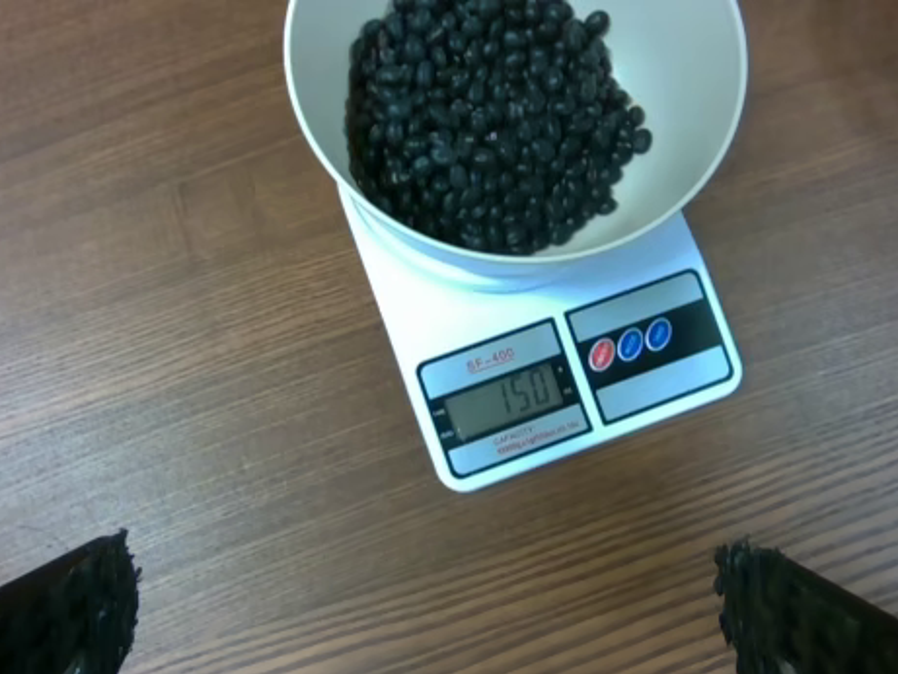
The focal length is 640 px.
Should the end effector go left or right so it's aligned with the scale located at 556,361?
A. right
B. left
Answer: A
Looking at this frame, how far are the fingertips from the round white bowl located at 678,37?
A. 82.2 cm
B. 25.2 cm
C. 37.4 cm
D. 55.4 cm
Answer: B
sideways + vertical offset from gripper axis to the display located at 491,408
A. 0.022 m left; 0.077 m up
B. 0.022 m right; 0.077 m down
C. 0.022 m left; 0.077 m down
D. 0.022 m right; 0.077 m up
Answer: B
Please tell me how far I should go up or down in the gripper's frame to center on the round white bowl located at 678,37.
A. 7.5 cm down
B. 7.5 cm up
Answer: B
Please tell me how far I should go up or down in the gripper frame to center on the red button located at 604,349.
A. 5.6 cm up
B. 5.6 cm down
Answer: B
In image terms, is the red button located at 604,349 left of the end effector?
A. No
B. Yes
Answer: A
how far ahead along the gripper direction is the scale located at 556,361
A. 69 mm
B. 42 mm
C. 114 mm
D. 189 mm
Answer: D
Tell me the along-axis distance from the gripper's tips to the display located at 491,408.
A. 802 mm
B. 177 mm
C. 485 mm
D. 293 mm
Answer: B
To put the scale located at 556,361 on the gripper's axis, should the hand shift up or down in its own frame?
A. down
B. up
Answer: A
